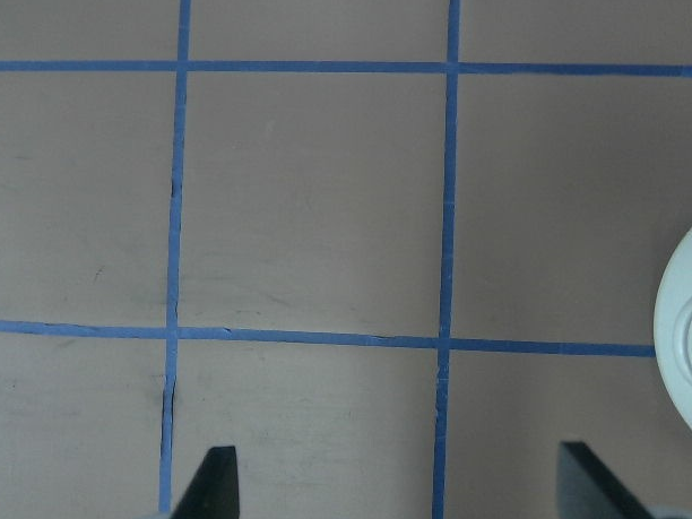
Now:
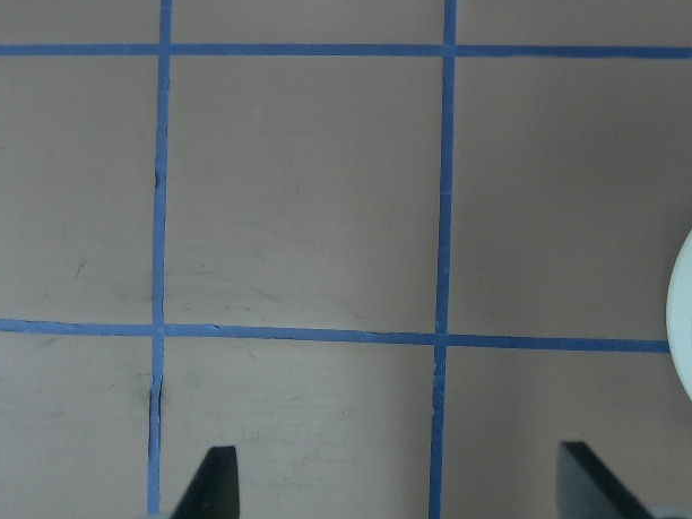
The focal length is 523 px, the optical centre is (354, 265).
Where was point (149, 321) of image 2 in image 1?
[163, 324]
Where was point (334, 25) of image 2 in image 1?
[343, 44]
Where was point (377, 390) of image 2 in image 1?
[382, 392]
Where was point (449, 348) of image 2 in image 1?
[452, 352]
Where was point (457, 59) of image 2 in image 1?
[460, 76]
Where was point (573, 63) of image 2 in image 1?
[570, 81]
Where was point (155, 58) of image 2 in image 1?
[173, 74]
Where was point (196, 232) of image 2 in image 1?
[209, 239]
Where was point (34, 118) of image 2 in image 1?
[57, 130]
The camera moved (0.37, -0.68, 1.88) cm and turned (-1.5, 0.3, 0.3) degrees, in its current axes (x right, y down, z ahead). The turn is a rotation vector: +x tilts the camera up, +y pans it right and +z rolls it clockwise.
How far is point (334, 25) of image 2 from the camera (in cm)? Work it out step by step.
Match in image 1: (343, 44)
Lens distortion: small
Corrected for the turn = (343, 44) rotated by (1.5, -0.3, -0.3) degrees = (339, 28)
Parallax in x = 339 − 334 = 5 px, too small to triangulate
Estimated depth ≈ 43.8 cm
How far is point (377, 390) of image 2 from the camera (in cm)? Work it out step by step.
Match in image 1: (382, 392)
Lens distortion: small
Corrected for the turn = (382, 392) rotated by (1.5, -0.3, -0.3) degrees = (380, 377)
Parallax in y = 377 − 390 = -13 px
Pixels from centre = 377 − 265 = 112 px
Depth = (focal length × move down − pixels from centre × move ahead) / parallax = (523 × (-0.68) − 112 × 1.88) / (-13) = (-355.64 − 210.56) / (-13) = -566.2 / (-13) = 43.6 cm
